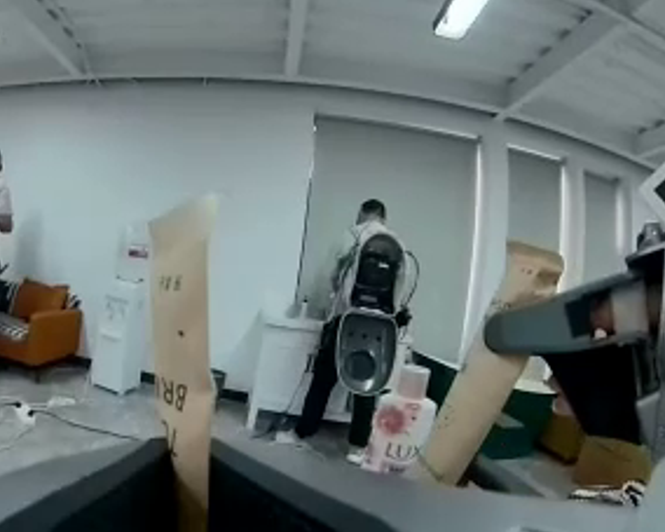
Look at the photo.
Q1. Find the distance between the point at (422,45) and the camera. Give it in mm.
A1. Close to 2670 mm.

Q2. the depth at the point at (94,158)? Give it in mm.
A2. It's 2601 mm away.

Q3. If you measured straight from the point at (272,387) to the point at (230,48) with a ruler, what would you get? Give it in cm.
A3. Somewhere around 274.0 cm.

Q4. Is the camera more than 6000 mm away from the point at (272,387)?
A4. no

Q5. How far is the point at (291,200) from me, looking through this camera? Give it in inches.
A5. Somewhere near 117.9 in.

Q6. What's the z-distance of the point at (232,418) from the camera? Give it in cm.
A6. Maybe 240.3 cm.

